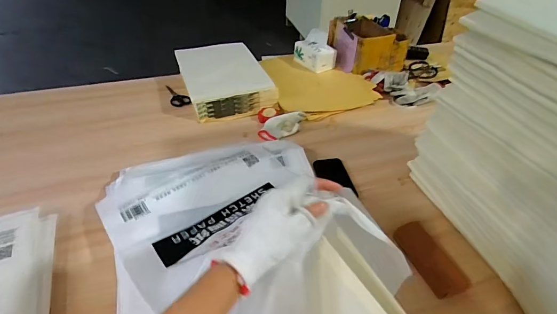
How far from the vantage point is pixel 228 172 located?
817mm

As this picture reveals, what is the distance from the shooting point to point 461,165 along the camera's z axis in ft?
2.21

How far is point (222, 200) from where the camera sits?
0.77 m

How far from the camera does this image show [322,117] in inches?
42.74

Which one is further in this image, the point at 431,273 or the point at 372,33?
the point at 372,33

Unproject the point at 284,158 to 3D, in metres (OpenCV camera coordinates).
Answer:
(0.014, 0.005, 0.847)

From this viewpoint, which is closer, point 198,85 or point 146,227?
point 146,227

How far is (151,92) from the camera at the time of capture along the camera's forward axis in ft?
3.74

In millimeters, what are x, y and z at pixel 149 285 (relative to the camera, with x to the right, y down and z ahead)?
(-224, 222, 602)

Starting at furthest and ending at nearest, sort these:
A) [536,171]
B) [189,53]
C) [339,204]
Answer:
[189,53] → [536,171] → [339,204]

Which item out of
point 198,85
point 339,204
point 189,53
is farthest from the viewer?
point 189,53

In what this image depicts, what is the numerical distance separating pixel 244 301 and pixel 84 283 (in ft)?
1.35

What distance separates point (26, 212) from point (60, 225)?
71 millimetres

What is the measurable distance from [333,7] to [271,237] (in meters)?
2.64

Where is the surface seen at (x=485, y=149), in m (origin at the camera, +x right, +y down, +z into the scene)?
(0.355, -0.012, 0.596)

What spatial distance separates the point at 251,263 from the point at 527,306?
1.783 ft

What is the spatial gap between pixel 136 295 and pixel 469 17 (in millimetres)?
722

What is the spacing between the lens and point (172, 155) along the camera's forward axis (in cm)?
102.9

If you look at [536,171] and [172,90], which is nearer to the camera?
[536,171]

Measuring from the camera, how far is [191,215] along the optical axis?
2.421ft

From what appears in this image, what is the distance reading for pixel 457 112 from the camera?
637 millimetres

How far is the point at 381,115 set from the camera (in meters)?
1.07

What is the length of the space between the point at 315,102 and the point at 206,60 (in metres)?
0.40
